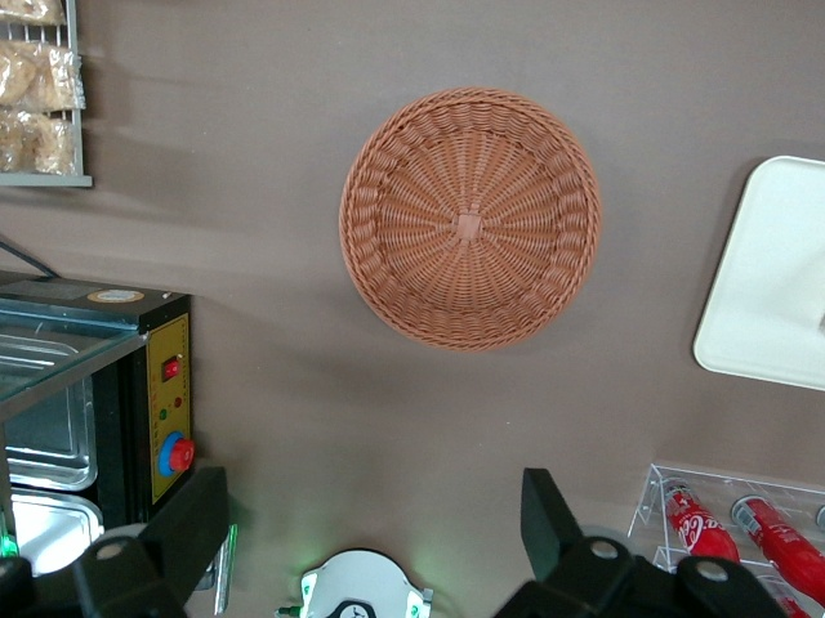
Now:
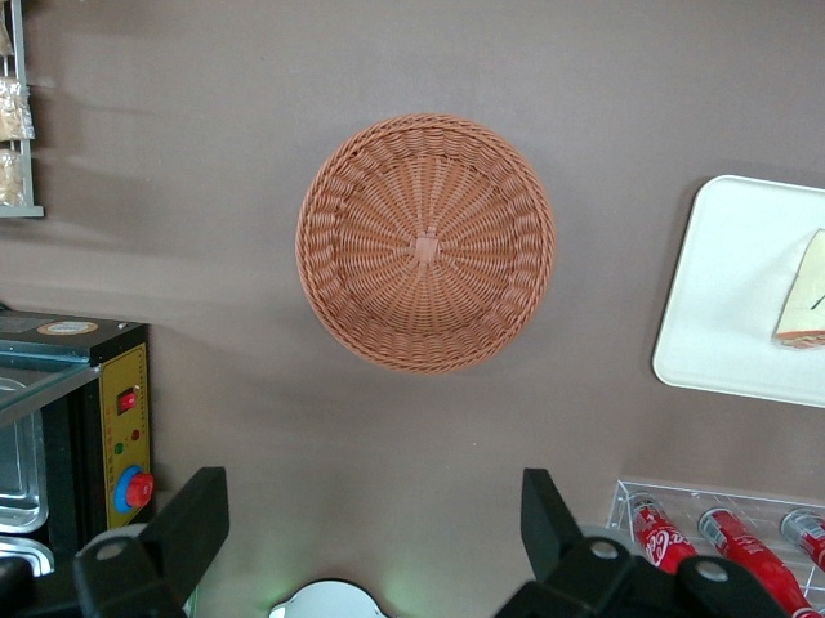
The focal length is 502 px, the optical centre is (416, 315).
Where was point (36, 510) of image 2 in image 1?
[86, 470]
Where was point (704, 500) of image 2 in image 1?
[738, 487]
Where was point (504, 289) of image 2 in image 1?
[546, 268]
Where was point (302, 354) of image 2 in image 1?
[340, 329]
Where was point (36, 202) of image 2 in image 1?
[86, 172]
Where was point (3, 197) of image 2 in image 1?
[55, 166]
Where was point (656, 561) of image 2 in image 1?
[689, 546]
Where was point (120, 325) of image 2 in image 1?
[164, 294]
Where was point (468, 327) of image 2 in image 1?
[507, 306]
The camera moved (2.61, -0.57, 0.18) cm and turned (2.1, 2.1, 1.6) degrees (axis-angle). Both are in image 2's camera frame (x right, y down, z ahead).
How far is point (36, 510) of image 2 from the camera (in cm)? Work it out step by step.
Match in image 1: (86, 470)
Lens distortion: small
With the camera's turn undone = (86, 470) rotated by (-2.1, -2.1, -1.6) degrees = (59, 504)
Disparity in x = 59 − 36 = 23 px
Pixels from centre = 59 − 416 = -357 px
Depth = (focal length × move right − pixels from centre × move ahead) ÷ disparity = (502 × 2.61 − (-357) × 0.18) ÷ 23 = (1310.22 − (-64.26)) ÷ 23 = 1374.48 ÷ 23 = 59.8 cm
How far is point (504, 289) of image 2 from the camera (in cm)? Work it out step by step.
Match in image 1: (546, 268)
Lens distortion: small
With the camera's turn undone = (546, 268) rotated by (-2.1, -2.1, -1.6) degrees = (525, 284)
Disparity in x = 525 − 504 = 21 px
Pixels from centre = 525 − 416 = 109 px
Depth = (focal length × move right − pixels from centre × move ahead) ÷ disparity = (502 × 2.61 − 109 × 0.18) ÷ 21 = (1310.22 − 19.62) ÷ 21 = 1290.6 ÷ 21 = 61.5 cm
